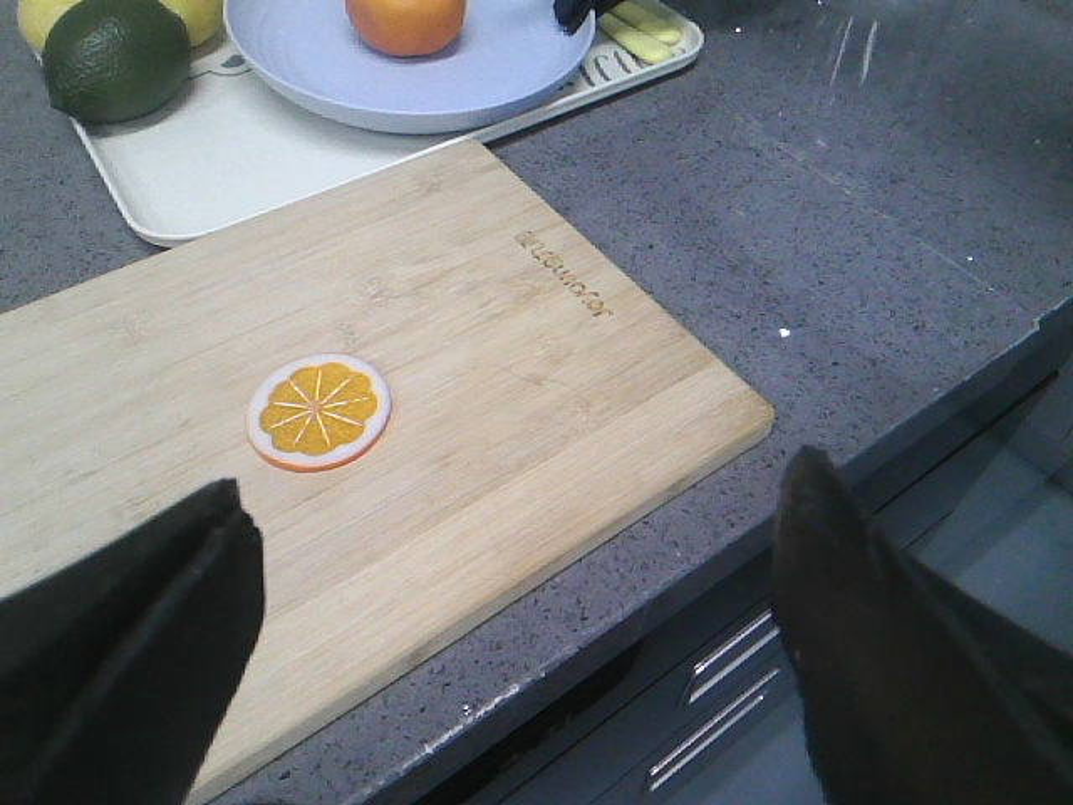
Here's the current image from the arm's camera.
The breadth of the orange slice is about 57 millimeters.
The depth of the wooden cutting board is 347 millimeters.
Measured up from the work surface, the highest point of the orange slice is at 16 millimeters.
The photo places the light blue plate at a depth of 542 millimeters.
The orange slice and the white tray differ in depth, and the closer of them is the orange slice.
